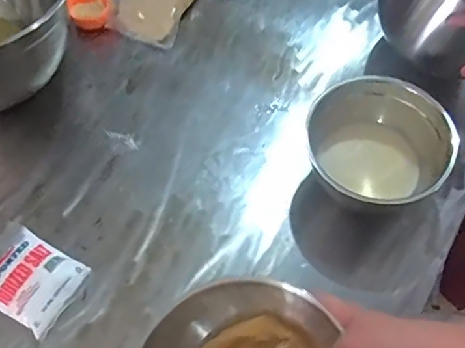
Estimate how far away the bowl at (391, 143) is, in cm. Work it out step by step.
Edge pixels: (306, 140), (459, 140)
True size ≈ 20.8 cm
Apparent size = 459 - 306 = 153 px
Focal length ≈ 500 px
Depth = focal length * true size / apparent size = 500 * 20.8 / 153 = 68.0 cm
